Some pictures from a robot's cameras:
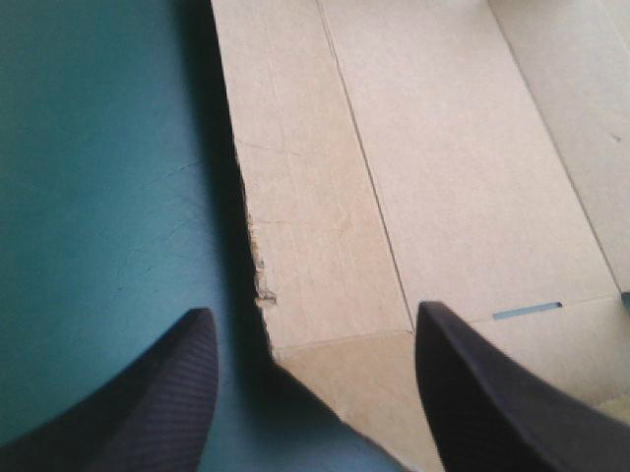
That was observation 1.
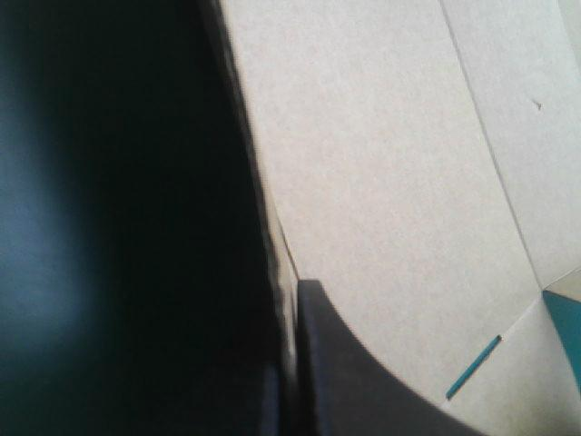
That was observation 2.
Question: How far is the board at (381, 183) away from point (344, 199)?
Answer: 2.9 centimeters

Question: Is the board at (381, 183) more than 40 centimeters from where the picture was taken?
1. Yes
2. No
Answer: 2. No

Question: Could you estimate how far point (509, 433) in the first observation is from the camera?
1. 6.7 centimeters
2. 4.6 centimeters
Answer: 1. 6.7 centimeters

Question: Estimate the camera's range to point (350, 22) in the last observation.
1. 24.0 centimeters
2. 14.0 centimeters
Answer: 1. 24.0 centimeters

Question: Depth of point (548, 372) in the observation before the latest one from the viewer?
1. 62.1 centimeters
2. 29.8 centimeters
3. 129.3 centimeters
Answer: 2. 29.8 centimeters

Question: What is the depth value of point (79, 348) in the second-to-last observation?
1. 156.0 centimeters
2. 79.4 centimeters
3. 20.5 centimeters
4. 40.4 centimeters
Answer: 3. 20.5 centimeters

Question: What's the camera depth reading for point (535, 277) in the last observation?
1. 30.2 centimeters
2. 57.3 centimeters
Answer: 1. 30.2 centimeters

